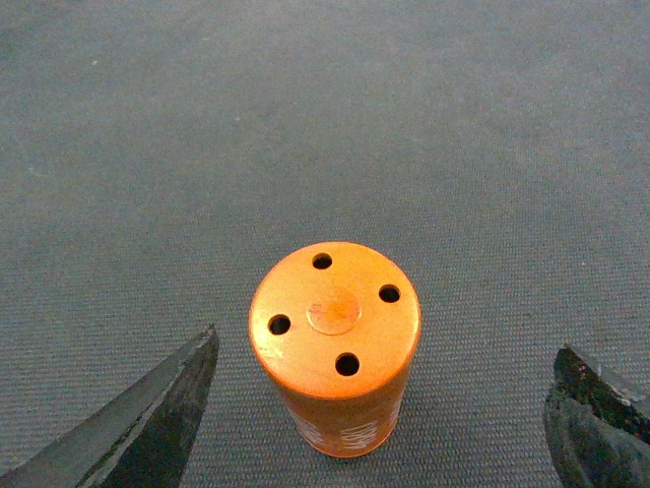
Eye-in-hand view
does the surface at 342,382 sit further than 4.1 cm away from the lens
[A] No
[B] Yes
[B]
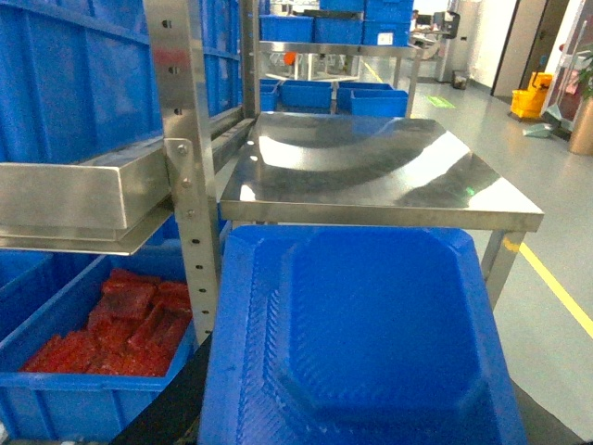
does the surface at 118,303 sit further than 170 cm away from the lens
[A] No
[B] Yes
[A]
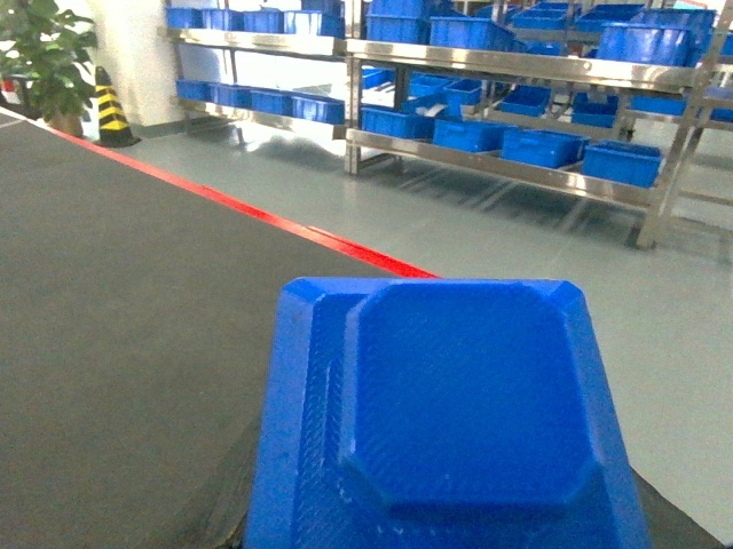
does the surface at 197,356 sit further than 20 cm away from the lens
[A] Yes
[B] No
[A]
